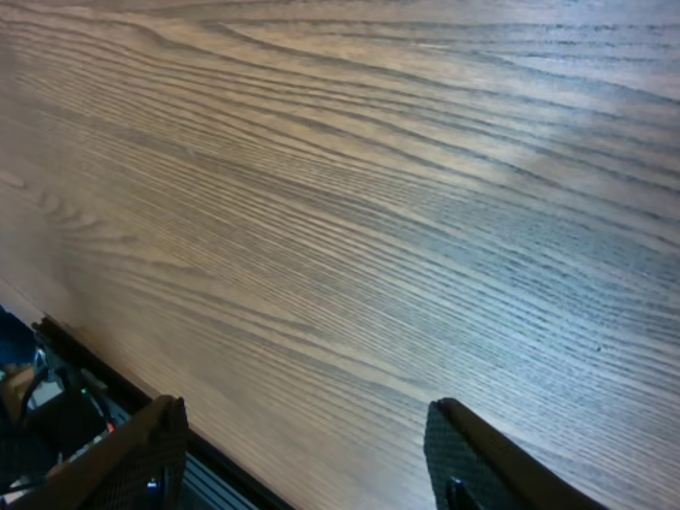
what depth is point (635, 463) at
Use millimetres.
approximately 204 mm
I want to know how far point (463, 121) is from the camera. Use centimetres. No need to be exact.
approximately 18 cm
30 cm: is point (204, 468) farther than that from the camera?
yes
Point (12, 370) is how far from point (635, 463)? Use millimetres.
approximately 1970 mm
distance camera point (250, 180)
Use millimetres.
approximately 263 mm
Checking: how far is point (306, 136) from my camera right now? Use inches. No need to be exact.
approximately 9 in
